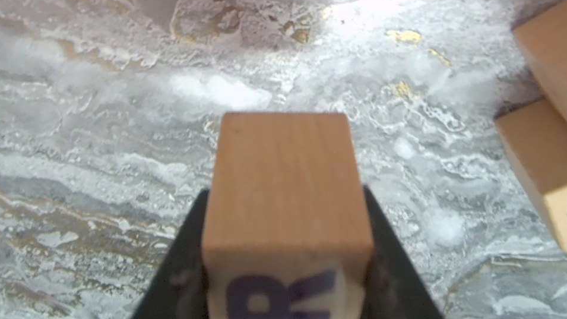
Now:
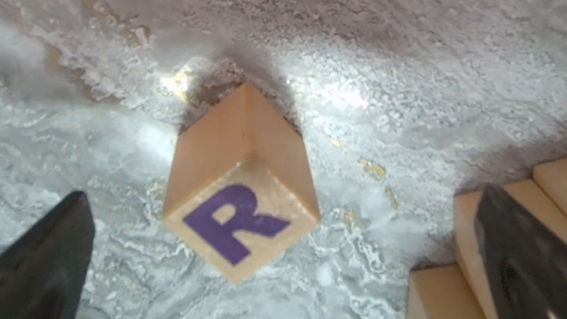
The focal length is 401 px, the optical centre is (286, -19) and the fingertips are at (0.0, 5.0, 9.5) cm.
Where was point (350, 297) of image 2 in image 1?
[440, 160]
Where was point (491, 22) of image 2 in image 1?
out of view
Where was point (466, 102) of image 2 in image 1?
out of view
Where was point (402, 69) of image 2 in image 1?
out of view
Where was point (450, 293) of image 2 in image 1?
[539, 128]
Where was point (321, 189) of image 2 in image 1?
[361, 74]
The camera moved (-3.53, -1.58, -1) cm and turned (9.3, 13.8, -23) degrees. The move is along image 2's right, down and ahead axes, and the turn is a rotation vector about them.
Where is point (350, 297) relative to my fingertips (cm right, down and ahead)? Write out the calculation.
Same point in image 1: (440, 160)
Lens distortion: small
With the camera's turn undone = (440, 160) rotated by (-9.3, -13.8, 23) degrees = (250, 265)
Parallax in x = 250 - 350 = -100 px
Pixels from centre = 250 - 286 = -36 px
Depth = (focal length * move right - pixels from centre * move ahead) / parallax = (401 * (-3.53) - (-36) * (-1)) / (-100) = (-1415.53 - 36) / (-100) = -1451.53 / (-100) = 14.5 cm
Right of the camera ~ 2.3 cm
Down from the camera ~ 10.7 cm
From the fingertips = (right, down, depth) - fingertips = (2.3, 10.7, 14.5) - (0.0, 5.0, 9.5) = (2.3, 5.7, 5.0) cm
Between the fingers? no
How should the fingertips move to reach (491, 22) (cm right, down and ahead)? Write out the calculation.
Same point in image 1: out of view, so can't triangulate
Depth by eye ~ 12.6 cm
Right of the camera = (x - centre x) * depth / focal length = (491 - 286) * 12.6 / 401 = 6.4 cm
Down from the camera = (y - centre y) * depth / focal length = (22 - (-19)) * 12.6 / 401 = 1.3 cm
From the fingertips = (right, down, depth) - fingertips = (6.4, 1.3, 12.6) - (0.0, 5.0, 9.5) = (6.4, -3.7, 3.1) cm
Between the fingers? no
